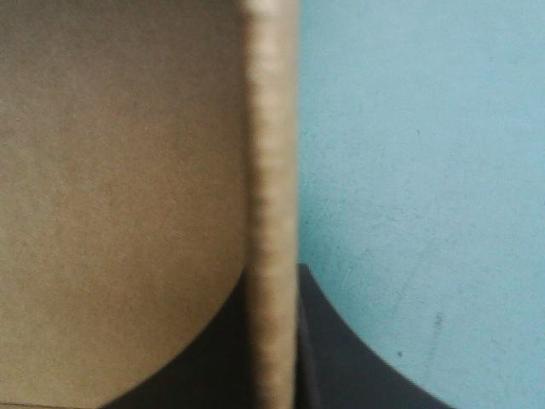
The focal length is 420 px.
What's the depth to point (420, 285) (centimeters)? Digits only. 32.0
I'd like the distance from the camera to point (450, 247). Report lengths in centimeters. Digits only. 32.3
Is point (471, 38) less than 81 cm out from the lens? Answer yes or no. Yes.
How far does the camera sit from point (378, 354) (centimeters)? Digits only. 31.3
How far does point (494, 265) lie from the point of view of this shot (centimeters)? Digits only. 31.7
